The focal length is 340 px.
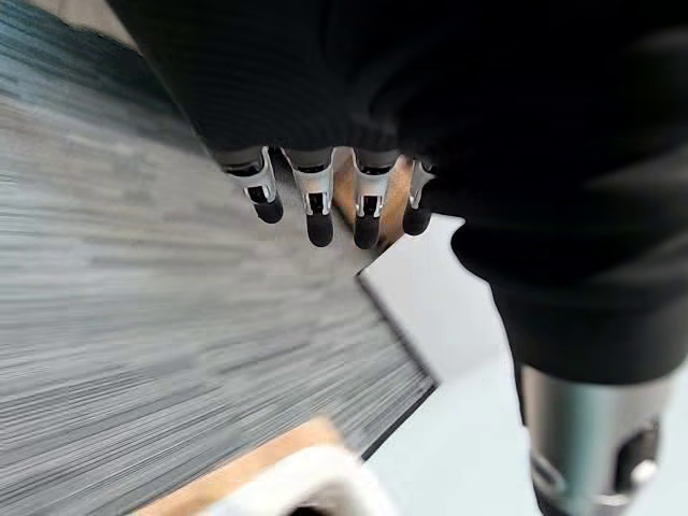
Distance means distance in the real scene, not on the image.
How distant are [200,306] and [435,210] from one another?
2.620 feet

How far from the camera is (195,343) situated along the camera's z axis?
2.362 ft

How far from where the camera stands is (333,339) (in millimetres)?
1072

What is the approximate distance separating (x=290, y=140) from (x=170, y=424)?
668mm

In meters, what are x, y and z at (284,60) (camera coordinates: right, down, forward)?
(-0.012, -0.039, 0.061)

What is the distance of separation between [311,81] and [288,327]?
92.4cm

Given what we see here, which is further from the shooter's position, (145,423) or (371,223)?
(145,423)

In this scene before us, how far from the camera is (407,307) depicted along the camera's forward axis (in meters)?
1.405

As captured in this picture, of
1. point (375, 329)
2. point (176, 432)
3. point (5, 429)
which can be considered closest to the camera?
point (5, 429)

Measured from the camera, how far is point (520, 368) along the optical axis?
0.250ft

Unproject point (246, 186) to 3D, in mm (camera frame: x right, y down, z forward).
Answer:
(-46, -40, 149)

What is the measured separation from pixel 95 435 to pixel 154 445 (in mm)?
89

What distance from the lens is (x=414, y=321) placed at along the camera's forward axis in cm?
139.6

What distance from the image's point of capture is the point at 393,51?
0.052m

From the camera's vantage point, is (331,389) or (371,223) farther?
(331,389)

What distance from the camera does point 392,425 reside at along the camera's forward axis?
3.464 feet

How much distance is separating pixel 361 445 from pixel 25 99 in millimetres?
1159

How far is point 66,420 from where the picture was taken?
1.626ft

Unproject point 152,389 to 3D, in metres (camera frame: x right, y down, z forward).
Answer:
(-0.359, 0.202, 0.609)

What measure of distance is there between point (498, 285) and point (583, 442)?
0.123ft

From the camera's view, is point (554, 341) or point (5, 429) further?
point (5, 429)

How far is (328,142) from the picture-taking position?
0.278 ft

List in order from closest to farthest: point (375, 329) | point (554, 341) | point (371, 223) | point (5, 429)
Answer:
1. point (554, 341)
2. point (371, 223)
3. point (5, 429)
4. point (375, 329)
